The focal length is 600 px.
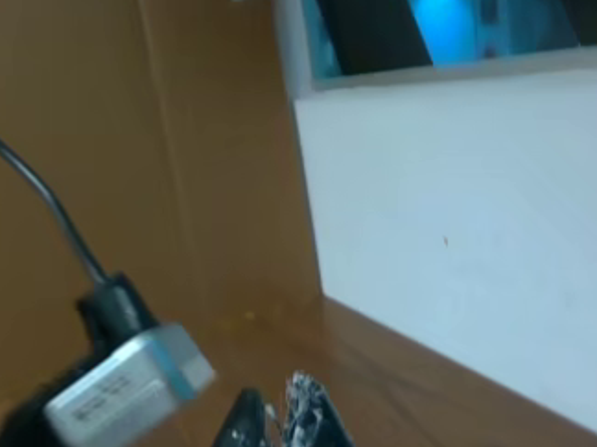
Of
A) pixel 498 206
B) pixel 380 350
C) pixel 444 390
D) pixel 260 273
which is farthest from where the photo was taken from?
pixel 260 273

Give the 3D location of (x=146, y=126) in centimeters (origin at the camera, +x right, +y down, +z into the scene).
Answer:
(-22.5, -14.4, 87.1)

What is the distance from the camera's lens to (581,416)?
24.53 inches

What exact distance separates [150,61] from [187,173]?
0.17 metres

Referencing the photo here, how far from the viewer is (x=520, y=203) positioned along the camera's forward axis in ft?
2.08

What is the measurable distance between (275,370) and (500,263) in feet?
1.13

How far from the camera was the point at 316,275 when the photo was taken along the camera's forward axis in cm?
106.9

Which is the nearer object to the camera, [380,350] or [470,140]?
[470,140]

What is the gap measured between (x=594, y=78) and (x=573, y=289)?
0.20m

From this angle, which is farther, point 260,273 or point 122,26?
point 260,273

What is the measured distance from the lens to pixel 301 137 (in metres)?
1.01

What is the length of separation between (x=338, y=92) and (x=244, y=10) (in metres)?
0.19

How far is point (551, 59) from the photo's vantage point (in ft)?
1.88

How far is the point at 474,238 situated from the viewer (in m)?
0.71

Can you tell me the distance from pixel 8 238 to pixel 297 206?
1.502 ft

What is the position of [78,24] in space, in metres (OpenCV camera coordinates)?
(-0.300, -0.271, 0.796)

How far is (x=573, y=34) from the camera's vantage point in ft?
1.81

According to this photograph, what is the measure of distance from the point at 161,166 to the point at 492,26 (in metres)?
0.50

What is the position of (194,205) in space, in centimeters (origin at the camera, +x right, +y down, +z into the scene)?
(-16.5, -2.9, 93.4)

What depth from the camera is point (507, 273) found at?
67.2 centimetres

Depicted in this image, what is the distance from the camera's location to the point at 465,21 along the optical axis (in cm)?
66.0

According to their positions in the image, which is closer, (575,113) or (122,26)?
(575,113)

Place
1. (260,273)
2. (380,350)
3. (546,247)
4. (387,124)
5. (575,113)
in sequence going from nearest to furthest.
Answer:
1. (575,113)
2. (546,247)
3. (387,124)
4. (380,350)
5. (260,273)
